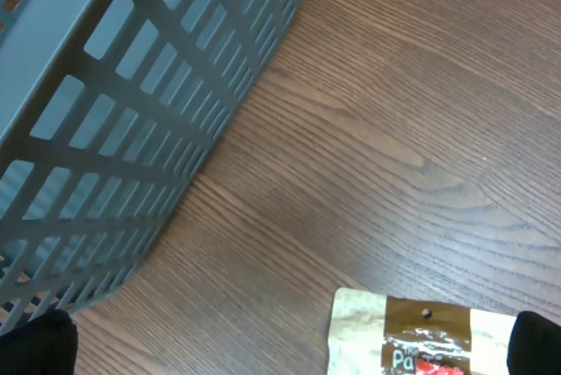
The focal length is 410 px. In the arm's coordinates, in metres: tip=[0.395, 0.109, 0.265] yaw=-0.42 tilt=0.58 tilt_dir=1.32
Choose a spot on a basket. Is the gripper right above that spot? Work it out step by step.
Basket: at (72, 125)
Where the gripper would land: (320, 263)
Gap right in the image: about -0.089 m
Gap up in the image: about 0.064 m
Image right, in the arm's axes = (cos(yaw), sin(yaw)) = (cos(-0.42), sin(-0.42)) = (0.913, -0.408)
Image up, in the arm's axes = (-sin(yaw), cos(yaw)) = (0.408, 0.913)
Move = gap right * image right + gap up * image up = -0.089 * (0.913, -0.408) + 0.064 * (0.408, 0.913) = (-0.055, 0.095) m
Goal = tip + move = (0.395, 0.109) + (-0.055, 0.095) = (0.340, 0.204) m
Length of the move = sqrt((-0.055)^2 + 0.095^2) = 0.110 m
Lined up (within 0.02 m)? 0.110 >= 0.02, so no
